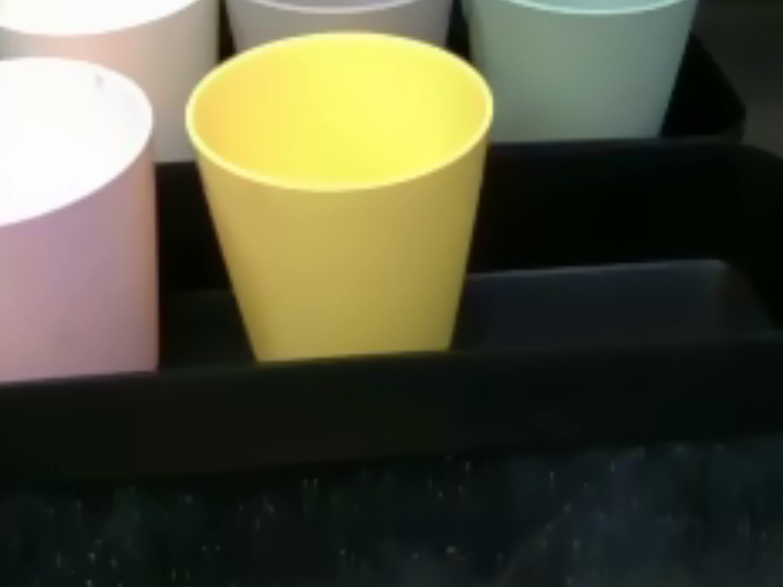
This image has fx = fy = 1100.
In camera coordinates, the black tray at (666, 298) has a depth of 338 mm.
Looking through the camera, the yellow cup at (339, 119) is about 302 mm away.
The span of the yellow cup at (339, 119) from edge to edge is 63 mm.
